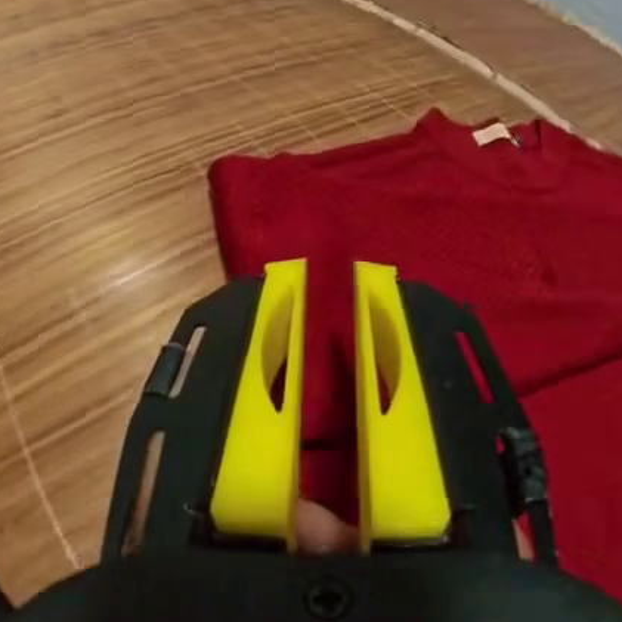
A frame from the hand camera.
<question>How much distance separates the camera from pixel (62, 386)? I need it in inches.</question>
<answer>Around 9.4 inches.</answer>
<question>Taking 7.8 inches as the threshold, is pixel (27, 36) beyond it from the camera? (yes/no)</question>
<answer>Yes.</answer>
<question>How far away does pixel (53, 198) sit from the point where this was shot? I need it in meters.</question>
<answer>Somewhere near 0.309 meters.</answer>
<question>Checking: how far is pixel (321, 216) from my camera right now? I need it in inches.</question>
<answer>Close to 12.6 inches.</answer>
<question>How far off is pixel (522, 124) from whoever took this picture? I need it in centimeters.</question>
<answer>Around 45.9 centimeters.</answer>
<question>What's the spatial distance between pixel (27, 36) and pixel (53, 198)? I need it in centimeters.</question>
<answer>I get 43.1 centimeters.</answer>
